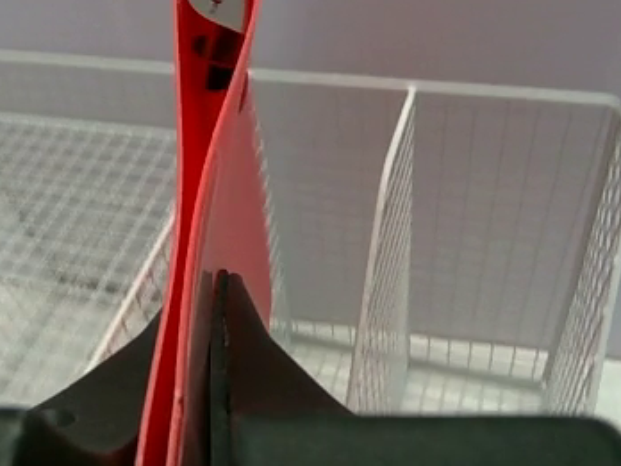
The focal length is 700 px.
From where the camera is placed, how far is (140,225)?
489 mm

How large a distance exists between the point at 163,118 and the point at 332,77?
116 mm

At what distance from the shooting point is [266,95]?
405 mm

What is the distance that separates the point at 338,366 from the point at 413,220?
13.8cm

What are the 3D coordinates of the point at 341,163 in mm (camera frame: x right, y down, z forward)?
(18, -43, 433)

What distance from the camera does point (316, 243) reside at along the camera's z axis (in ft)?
1.604

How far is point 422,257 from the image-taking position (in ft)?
1.584

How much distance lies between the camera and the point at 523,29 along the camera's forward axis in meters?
0.349

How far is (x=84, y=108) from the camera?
0.440 meters

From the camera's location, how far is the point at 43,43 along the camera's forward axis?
41.0 cm

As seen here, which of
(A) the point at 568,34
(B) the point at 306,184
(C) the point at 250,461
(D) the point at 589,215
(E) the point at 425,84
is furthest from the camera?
(B) the point at 306,184

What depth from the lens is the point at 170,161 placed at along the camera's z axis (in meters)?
0.455

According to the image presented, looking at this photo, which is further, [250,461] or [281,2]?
[281,2]

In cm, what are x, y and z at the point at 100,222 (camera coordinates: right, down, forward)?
(-15.9, -0.8, 51.6)

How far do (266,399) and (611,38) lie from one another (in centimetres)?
32.1

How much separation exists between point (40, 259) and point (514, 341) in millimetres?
382

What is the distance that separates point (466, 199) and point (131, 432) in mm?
387

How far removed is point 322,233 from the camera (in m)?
0.481

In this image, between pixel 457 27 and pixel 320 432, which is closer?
pixel 320 432

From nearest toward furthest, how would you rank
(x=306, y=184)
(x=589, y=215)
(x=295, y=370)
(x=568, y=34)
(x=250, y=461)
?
(x=250, y=461) < (x=295, y=370) < (x=568, y=34) < (x=589, y=215) < (x=306, y=184)

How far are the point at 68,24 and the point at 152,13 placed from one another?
0.183 ft

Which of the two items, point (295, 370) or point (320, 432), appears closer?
point (320, 432)

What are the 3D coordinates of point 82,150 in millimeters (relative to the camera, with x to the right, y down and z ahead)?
(-156, -56, 467)
